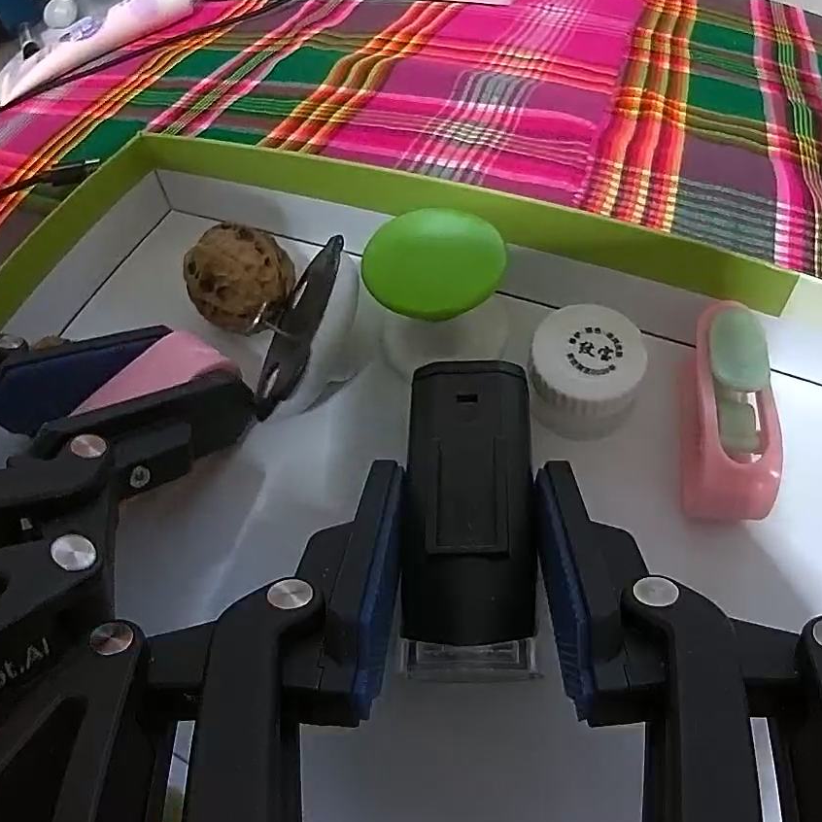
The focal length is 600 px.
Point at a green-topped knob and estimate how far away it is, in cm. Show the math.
Location: (432, 262)
Endpoints: (361, 265), (505, 265)
Span in pixels = 505 - 361 = 144 px
True span ≈ 3.2 cm
Depth = focal length · true span / span in pixels = 600 · 3.2 / 144 = 13.3 cm
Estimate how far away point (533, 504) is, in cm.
10.8
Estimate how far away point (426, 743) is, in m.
0.096
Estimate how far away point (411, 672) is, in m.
0.096
